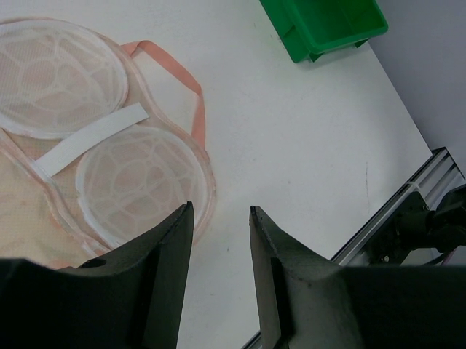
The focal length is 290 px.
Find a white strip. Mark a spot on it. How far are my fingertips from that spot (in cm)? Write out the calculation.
Where the fingertips would meet: at (220, 210), depth ~ 14.9 cm
White strip: at (91, 139), depth ~ 32.3 cm
Ahead = object depth - fingertip depth = 32.3 - 14.9 = 17.4 cm
Right of the fingertips ~ -15.4 cm
Down from the fingertips ~ -6.0 cm
Distance = sqrt(ahead**2 + right**2 + down**2) = sqrt(17.4**2 + (-15.4)**2 + (-6.0)**2) = 24.0 cm
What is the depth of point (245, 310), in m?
0.369
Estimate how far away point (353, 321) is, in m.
0.032
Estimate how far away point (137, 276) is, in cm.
6.6
